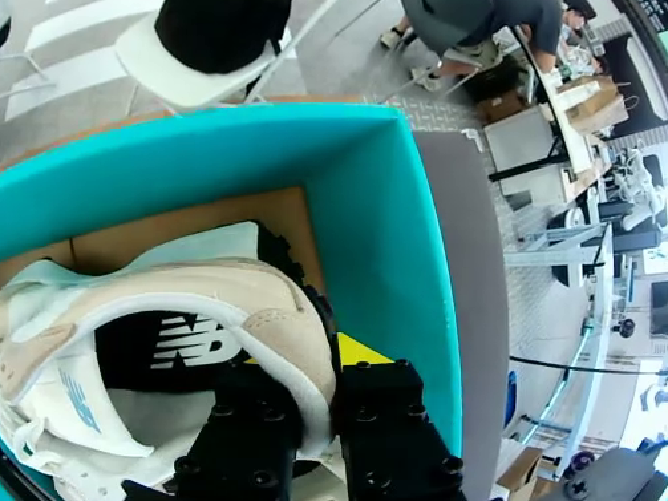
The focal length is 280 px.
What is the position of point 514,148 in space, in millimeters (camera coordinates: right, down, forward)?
(1278, -688, 1568)

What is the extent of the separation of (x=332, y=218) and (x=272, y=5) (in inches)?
20.85

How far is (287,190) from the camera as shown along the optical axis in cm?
23.7

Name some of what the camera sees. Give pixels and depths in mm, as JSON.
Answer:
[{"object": "shoebox", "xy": [381, 239], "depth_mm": 165}]

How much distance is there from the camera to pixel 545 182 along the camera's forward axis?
1446 millimetres

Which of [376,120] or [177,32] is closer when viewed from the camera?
[376,120]

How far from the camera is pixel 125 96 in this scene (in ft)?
2.450

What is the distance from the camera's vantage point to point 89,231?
158mm

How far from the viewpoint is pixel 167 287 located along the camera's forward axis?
0.073 meters

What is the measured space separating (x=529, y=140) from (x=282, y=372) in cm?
206.2

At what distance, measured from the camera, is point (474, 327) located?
0.362 meters

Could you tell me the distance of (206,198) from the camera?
192 mm

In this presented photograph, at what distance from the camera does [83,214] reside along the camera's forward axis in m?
0.118

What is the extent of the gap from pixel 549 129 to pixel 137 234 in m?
2.043

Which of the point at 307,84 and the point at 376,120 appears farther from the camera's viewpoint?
the point at 307,84

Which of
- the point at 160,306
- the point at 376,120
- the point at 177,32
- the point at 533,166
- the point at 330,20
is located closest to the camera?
the point at 160,306

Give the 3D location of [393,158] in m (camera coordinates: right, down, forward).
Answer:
(0.031, -0.047, 0.136)

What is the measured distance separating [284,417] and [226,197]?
182mm
